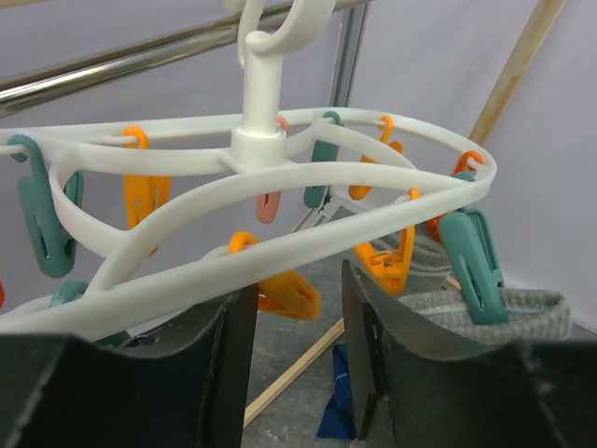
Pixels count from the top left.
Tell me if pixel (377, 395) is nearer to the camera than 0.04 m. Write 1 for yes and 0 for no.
0

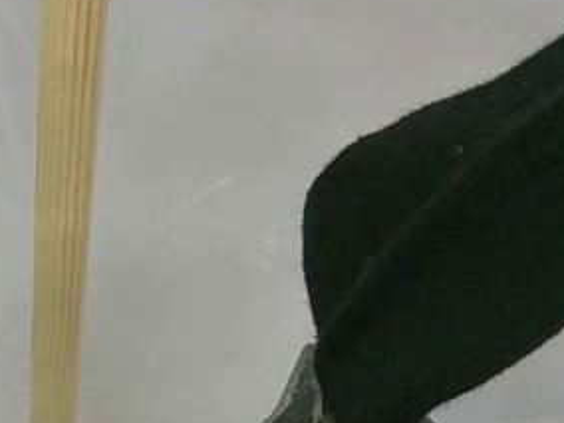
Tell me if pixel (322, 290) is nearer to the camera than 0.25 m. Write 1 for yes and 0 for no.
1

